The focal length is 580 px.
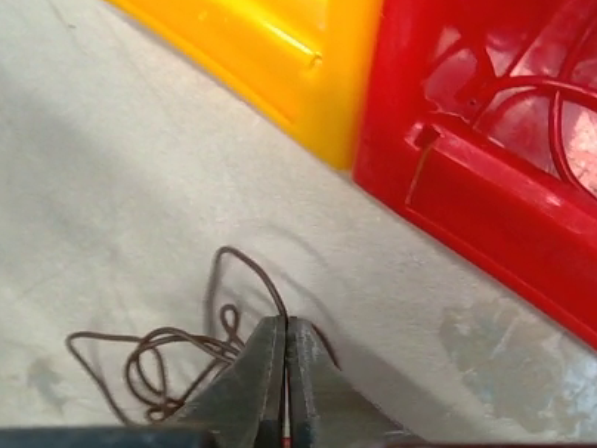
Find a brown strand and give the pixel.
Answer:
[163, 357]

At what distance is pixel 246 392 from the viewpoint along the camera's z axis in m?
0.092

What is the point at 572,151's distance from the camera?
14.3 cm

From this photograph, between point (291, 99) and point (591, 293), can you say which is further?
point (291, 99)

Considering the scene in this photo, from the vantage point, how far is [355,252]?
0.549 feet

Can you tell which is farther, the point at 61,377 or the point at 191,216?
the point at 61,377

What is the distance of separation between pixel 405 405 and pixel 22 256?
0.153 m

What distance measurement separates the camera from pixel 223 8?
5.33 inches

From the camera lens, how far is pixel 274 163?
0.179 meters

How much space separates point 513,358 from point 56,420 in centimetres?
16.4

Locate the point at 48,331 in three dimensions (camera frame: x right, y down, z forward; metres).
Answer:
(-0.094, 0.041, 0.214)

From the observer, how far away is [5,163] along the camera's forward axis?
8.85 inches

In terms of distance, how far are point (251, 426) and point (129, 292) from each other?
13.2 centimetres

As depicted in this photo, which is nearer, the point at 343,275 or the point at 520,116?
the point at 520,116

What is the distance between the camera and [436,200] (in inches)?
4.75

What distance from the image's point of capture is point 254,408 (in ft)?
0.281

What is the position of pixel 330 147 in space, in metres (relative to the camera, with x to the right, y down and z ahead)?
(0.007, -0.017, 0.134)
